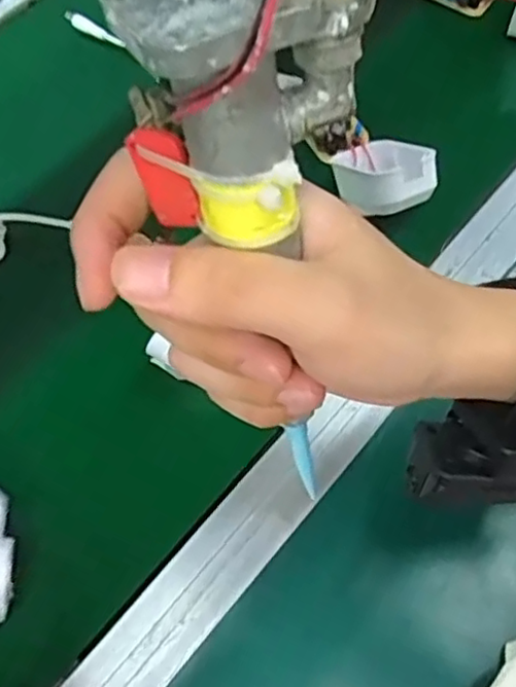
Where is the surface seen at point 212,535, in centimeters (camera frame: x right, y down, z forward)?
(-2.2, 10.2, 37.3)

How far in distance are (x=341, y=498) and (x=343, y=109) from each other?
9.83 inches

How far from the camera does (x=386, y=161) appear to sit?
44.9cm

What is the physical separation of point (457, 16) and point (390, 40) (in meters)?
0.079

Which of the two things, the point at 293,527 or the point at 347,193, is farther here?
the point at 347,193

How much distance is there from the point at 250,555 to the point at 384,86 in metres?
0.502

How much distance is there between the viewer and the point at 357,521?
384 mm

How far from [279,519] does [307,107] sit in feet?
0.823

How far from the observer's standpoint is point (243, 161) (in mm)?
170

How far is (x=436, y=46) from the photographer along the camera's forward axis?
1.971 feet

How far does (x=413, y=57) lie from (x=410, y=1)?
6.7 centimetres

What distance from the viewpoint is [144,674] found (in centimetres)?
34.2

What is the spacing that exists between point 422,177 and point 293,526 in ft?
0.693

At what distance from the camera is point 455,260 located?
428mm

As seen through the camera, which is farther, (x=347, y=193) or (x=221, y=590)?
(x=347, y=193)

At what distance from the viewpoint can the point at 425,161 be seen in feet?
1.323

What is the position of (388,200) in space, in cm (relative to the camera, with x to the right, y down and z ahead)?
(7.9, -8.5, 40.7)

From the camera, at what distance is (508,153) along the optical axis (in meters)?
0.701

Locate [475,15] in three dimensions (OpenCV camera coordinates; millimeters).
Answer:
(176, -263, 543)

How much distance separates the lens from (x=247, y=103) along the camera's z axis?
0.160 m
